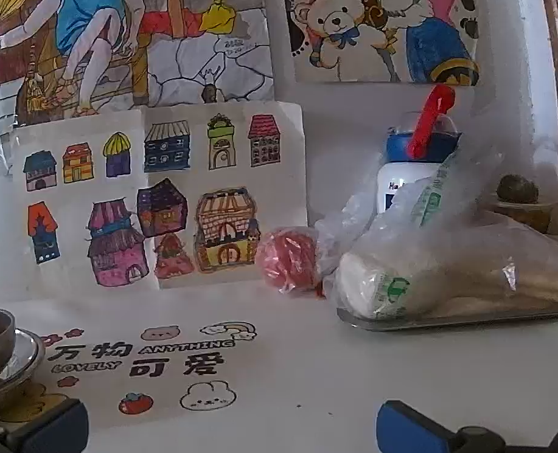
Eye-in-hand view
Which sits in front relative to the camera, the spot at pixel (541, 16) or the spot at pixel (249, 393)?

the spot at pixel (249, 393)

How far would I have to move to get from the spot at pixel (541, 16) to the spot at pixel (89, 176) in a straight line? In millimetres, please.

632 millimeters

In this picture, how far from the camera is the spot at pixel (462, 110)? In millimetres, please.

553 millimeters

i need the depth for the spot at pixel (178, 174)
In millimetres, please.

534 millimeters

Quick one: how much further out is the spot at pixel (89, 176) than the spot at pixel (201, 329)? In millimetres, please.

94 millimeters

